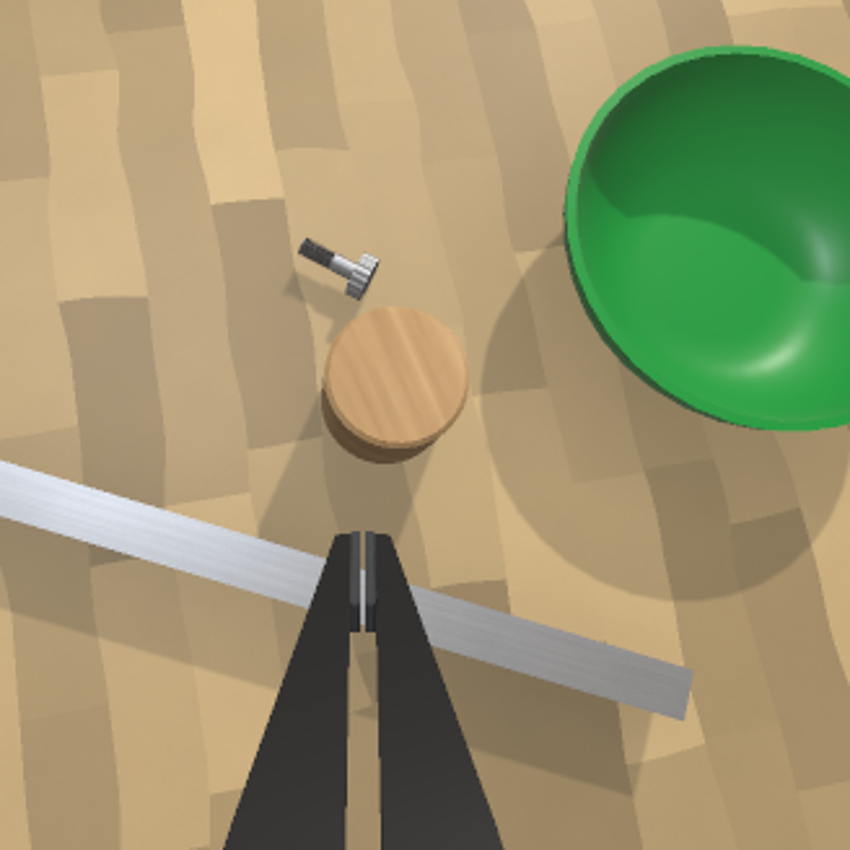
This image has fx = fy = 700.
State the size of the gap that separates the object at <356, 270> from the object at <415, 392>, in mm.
13

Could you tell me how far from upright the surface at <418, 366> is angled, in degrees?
90

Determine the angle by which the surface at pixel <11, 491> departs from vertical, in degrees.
90

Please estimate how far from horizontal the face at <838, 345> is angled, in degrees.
42

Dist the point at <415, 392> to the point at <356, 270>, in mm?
50

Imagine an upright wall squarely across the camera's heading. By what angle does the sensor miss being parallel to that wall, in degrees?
75

